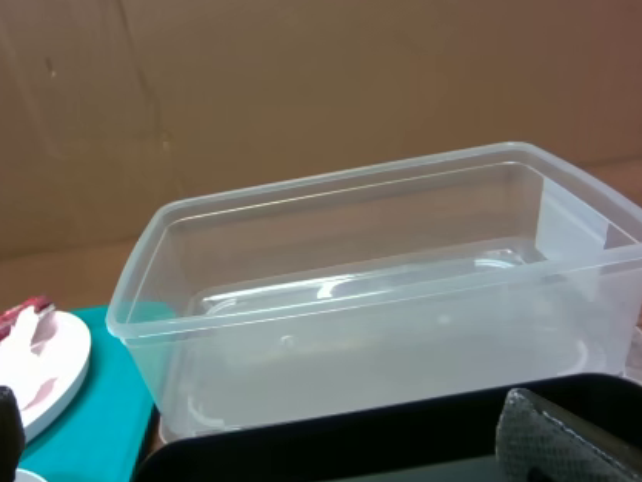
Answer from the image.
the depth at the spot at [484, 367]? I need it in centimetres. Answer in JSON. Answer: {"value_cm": 32.1}
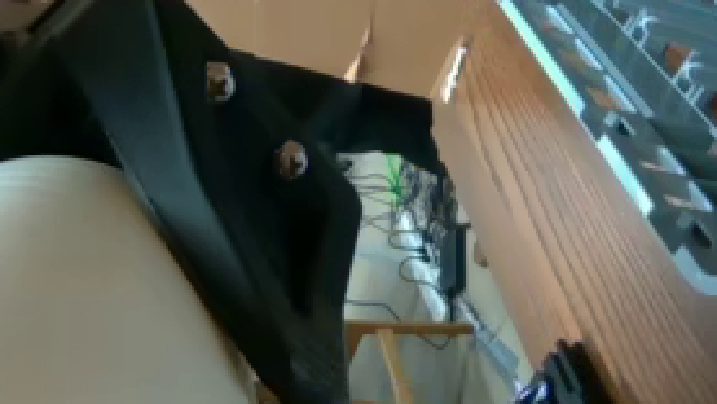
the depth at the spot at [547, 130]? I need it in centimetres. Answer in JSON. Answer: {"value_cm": 72.3}
